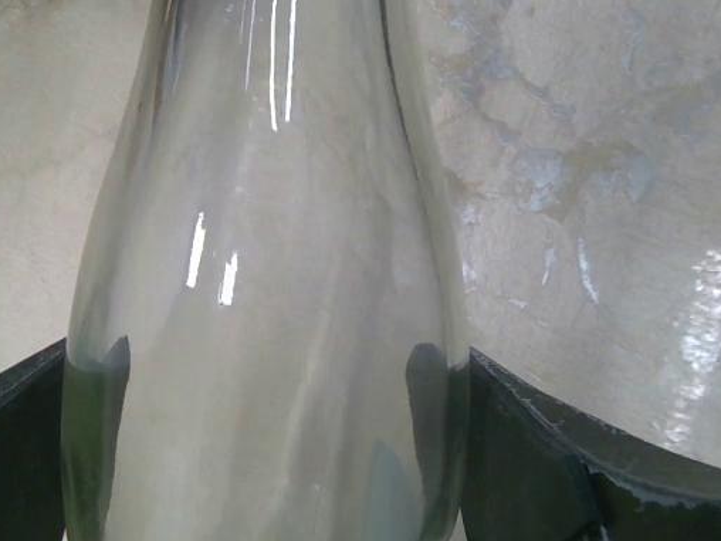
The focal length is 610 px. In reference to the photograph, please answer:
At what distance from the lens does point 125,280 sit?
237 millimetres

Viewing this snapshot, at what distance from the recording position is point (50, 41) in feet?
0.88

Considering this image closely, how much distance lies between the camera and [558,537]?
87mm

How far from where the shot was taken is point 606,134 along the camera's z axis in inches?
8.93

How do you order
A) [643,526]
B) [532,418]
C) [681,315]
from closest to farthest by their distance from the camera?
[643,526], [532,418], [681,315]

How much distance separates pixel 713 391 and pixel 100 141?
0.823 feet

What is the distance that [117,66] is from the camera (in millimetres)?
261

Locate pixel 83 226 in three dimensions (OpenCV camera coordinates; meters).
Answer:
(-0.119, -0.019, 0.251)

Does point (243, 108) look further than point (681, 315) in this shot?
Yes

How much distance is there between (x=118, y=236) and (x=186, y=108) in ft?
0.20

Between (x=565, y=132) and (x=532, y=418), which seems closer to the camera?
(x=532, y=418)

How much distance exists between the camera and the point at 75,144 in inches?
10.15

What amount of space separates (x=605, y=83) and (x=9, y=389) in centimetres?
21.6

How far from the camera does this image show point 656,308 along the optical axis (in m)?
0.22

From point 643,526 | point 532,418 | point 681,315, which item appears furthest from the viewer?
point 681,315

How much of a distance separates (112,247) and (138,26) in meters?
0.10

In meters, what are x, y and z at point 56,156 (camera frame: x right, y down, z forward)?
(-0.136, -0.051, 0.259)

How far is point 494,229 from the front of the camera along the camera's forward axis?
0.23 metres

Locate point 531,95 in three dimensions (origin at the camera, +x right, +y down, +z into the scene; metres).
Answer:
(0.063, -0.065, 0.233)

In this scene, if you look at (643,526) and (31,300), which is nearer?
(643,526)

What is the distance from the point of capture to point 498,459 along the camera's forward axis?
4.34 inches

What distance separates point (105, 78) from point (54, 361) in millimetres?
186

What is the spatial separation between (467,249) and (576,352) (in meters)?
0.05
